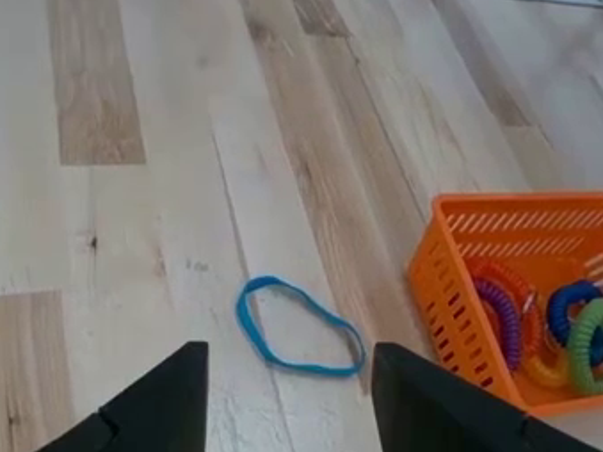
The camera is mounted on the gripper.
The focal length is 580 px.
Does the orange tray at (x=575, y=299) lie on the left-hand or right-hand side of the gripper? With respect to the fingers, the orange tray at (x=575, y=299) is located on the right.
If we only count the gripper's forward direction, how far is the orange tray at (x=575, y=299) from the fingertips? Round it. To be level with the orange tray at (x=575, y=299), the gripper must still advance 8 in.
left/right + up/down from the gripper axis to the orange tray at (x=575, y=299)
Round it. In the gripper frame, pointing the fingers straight at the orange tray at (x=575, y=299) calls for a shift of 7 in to the right and 3 in down.
